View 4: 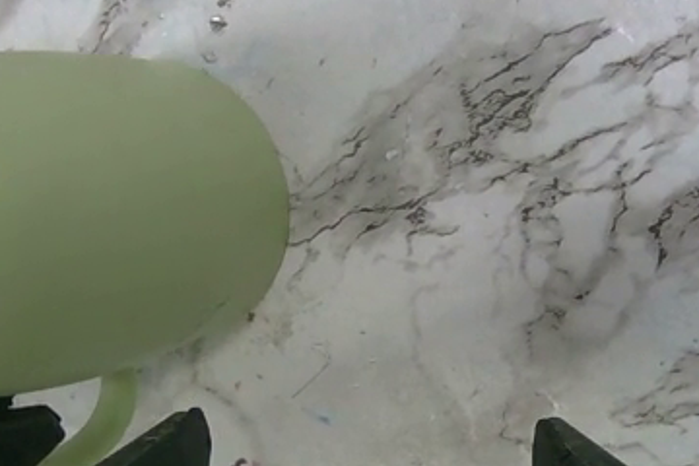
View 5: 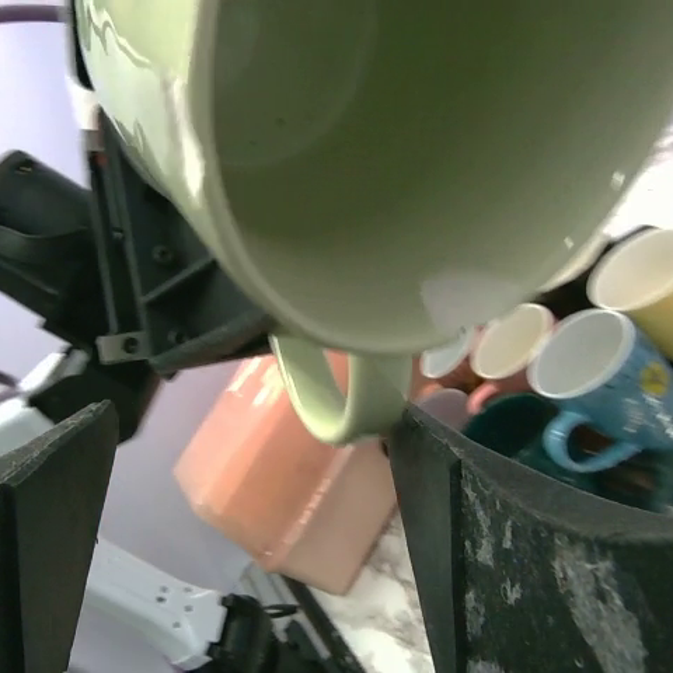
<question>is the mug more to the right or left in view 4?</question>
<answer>Left</answer>
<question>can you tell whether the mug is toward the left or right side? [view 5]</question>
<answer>Right</answer>
